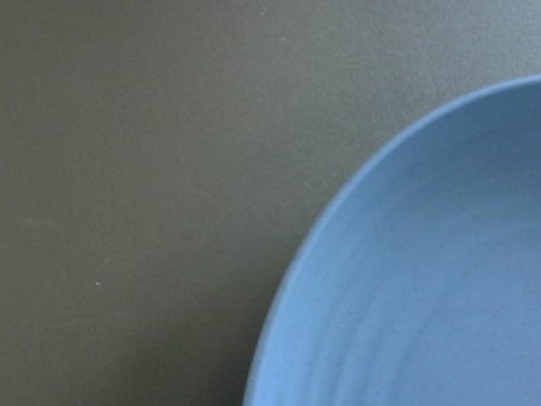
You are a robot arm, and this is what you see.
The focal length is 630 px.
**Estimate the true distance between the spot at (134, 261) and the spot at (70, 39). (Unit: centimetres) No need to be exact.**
7 centimetres

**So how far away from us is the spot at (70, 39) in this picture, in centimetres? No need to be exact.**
18 centimetres

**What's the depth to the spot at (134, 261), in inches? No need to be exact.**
7 inches

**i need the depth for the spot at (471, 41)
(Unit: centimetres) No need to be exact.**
22 centimetres

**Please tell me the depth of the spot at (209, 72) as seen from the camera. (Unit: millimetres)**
190 millimetres

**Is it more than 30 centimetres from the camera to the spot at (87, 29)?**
No

